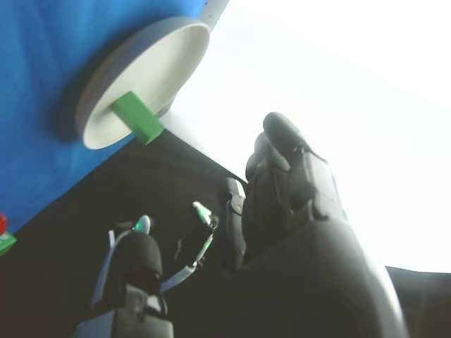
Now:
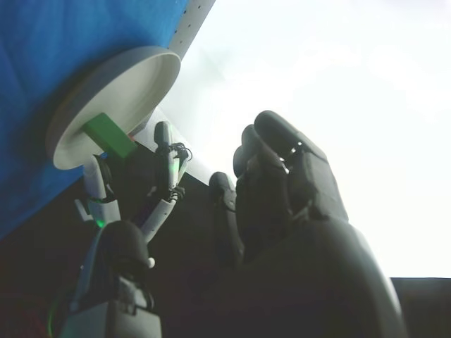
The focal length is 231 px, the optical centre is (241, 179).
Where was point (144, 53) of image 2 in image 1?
[175, 23]
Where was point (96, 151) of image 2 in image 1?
[124, 131]
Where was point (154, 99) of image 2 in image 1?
[182, 77]
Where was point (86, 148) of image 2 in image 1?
[114, 128]
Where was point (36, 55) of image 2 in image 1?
[67, 22]
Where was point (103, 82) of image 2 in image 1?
[134, 54]
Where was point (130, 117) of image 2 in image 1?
[157, 97]
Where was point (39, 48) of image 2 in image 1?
[69, 13]
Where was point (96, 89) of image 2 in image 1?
[127, 62]
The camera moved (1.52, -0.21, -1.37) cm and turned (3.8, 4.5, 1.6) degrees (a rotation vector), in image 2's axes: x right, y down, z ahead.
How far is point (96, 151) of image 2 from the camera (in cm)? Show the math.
Same point in image 1: (124, 131)
Lens distortion: small
With the camera's turn undone = (124, 131) rotated by (-3.8, -4.5, -1.6) degrees = (101, 149)
Parallax in x = 101 - 96 = 5 px, too small to triangulate
Depth by eye ≈ 35.6 cm
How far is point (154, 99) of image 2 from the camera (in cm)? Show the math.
Same point in image 1: (182, 77)
Lens distortion: small
With the camera's turn undone = (182, 77) rotated by (-3.8, -4.5, -1.6) degrees = (161, 95)
Parallax in x = 161 - 154 = 7 px, too small to triangulate
Depth by eye ≈ 37.2 cm
